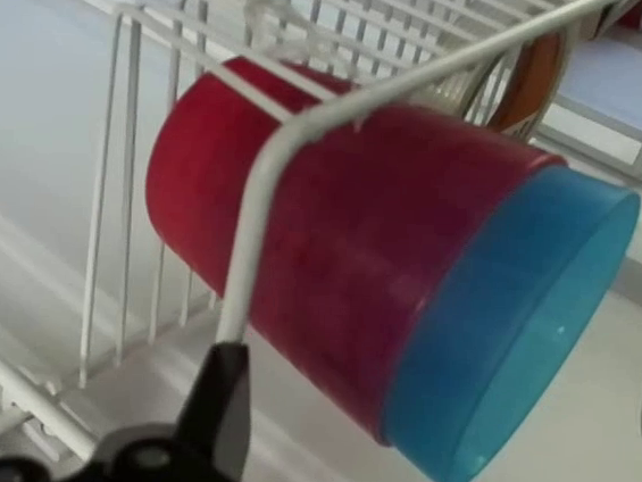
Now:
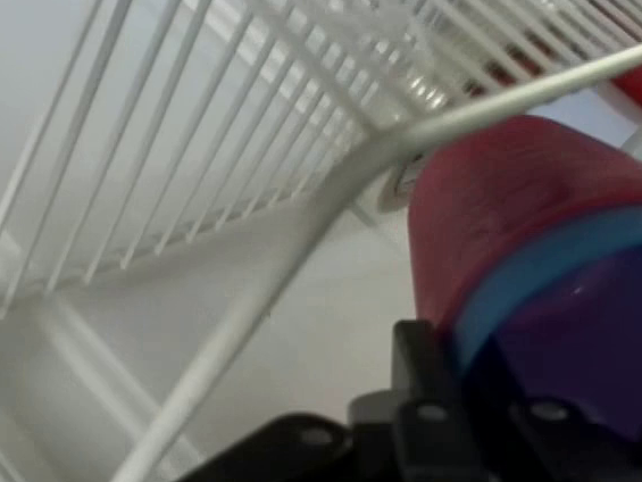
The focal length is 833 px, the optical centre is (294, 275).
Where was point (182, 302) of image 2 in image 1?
hidden
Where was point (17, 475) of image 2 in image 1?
out of view
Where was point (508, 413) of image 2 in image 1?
on the gripper
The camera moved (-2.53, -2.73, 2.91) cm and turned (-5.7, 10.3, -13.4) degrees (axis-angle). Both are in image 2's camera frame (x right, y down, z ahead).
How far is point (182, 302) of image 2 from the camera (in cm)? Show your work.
Match in image 1: hidden, so can't triangulate
Depth ≈ 26.7 cm
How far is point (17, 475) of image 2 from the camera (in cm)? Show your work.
Match in image 1: out of view, so can't triangulate
Depth ≈ 20.1 cm
